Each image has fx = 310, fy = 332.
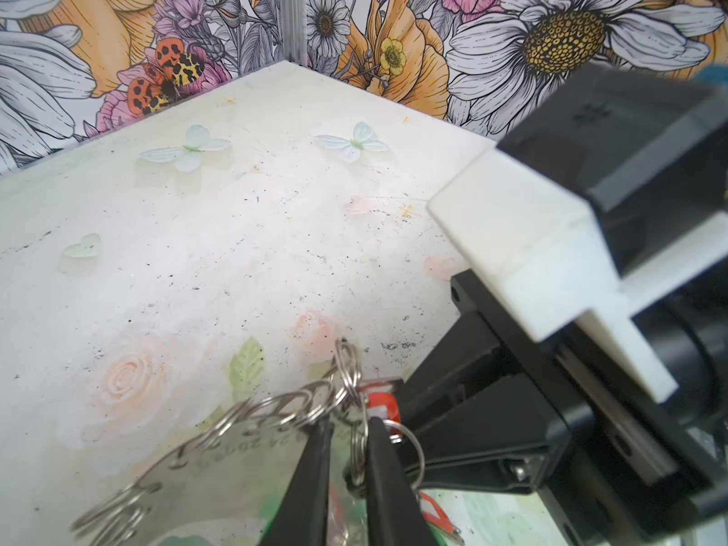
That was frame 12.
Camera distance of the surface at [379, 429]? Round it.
It's 3 inches away.

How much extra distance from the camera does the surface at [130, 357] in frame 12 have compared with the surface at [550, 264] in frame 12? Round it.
My estimate is 7 inches.

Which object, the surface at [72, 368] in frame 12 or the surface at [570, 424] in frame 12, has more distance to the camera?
Looks like the surface at [72, 368] in frame 12.

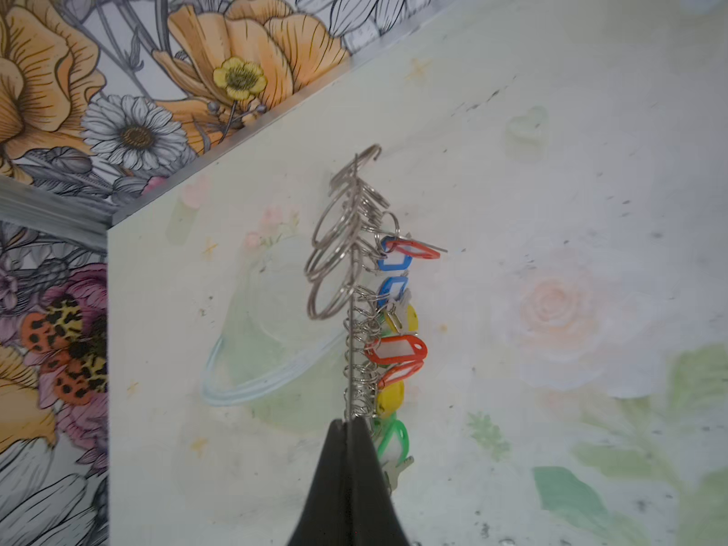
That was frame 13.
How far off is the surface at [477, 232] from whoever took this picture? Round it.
About 11 inches.

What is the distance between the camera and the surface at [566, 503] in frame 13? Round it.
The depth is 9 inches.

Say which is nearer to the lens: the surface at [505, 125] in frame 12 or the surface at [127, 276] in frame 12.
The surface at [127, 276] in frame 12 is nearer the lens.

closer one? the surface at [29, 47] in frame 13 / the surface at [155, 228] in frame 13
The surface at [29, 47] in frame 13 is the nearer one.

